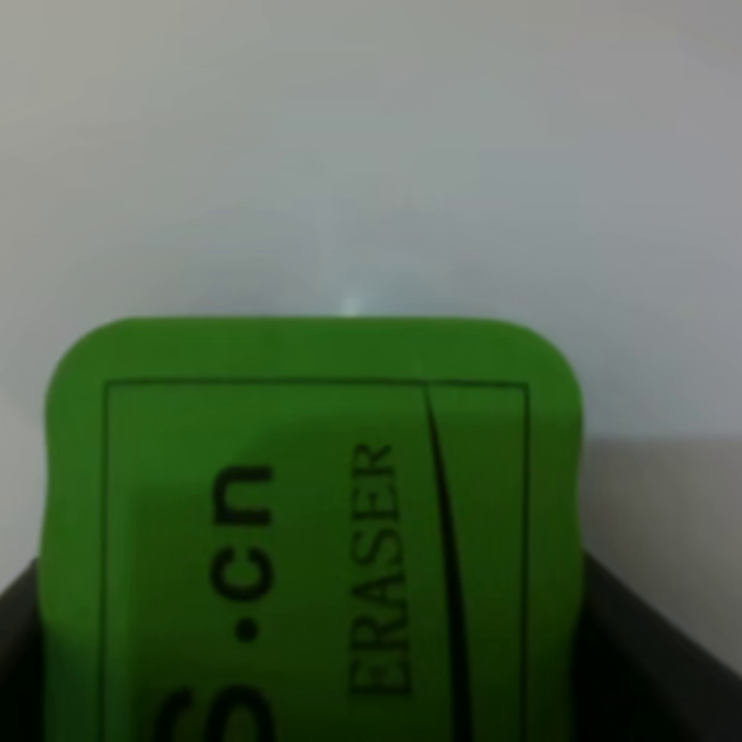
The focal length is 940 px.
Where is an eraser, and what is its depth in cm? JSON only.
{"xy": [314, 512], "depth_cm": 9.6}
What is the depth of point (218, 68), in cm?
12.8
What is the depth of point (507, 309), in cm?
13.0
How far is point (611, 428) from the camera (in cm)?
13.1
